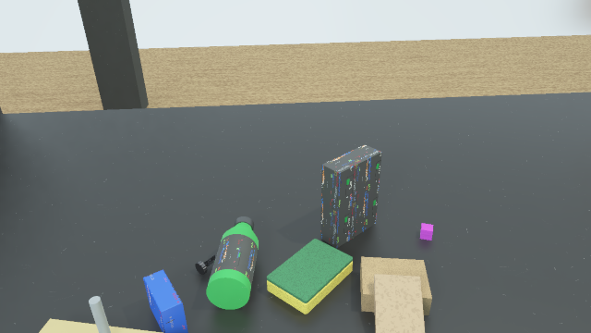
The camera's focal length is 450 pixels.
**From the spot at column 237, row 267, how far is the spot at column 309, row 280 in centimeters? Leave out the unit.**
9

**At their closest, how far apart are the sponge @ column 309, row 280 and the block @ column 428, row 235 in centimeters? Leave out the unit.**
13

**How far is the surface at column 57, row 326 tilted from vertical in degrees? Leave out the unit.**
90

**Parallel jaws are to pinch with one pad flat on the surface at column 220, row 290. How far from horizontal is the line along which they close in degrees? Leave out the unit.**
0

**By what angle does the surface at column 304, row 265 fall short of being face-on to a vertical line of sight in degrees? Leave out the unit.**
0

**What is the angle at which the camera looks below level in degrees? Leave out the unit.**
29

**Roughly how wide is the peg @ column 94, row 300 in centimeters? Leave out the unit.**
1

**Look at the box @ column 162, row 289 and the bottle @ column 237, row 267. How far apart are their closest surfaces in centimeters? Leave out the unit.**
4

